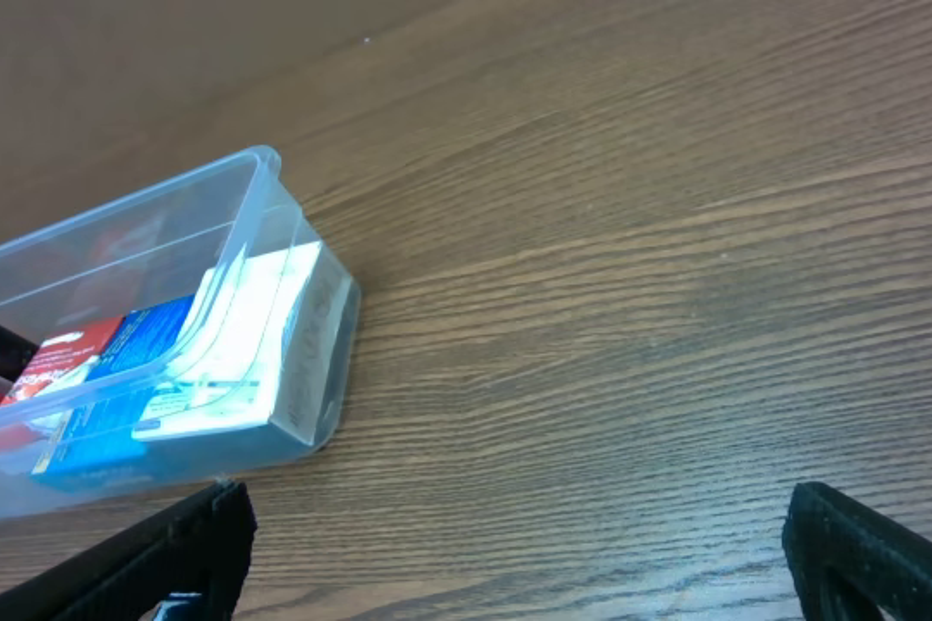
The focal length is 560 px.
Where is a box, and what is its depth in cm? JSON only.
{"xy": [173, 416], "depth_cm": 26.2}
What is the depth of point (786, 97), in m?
0.30
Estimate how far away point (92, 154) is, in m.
0.70
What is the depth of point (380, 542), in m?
0.24
